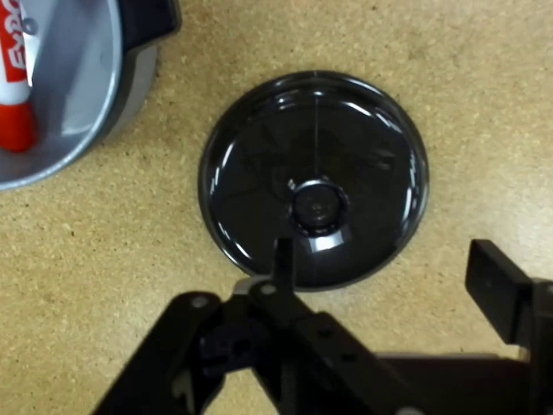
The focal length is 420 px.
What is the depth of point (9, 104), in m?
0.199
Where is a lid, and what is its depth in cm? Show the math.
Location: (314, 177)
Endpoints: (206, 146), (422, 212)
Size in the image = √((422 − 206)² + (212 − 146)²) = 226 px
True size ≈ 12.2 cm
Distance from the camera = focal length × true size / size in the image = 420 × 12.2 / 226 = 22.7 cm
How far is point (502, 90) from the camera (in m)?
0.219
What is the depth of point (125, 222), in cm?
23.7
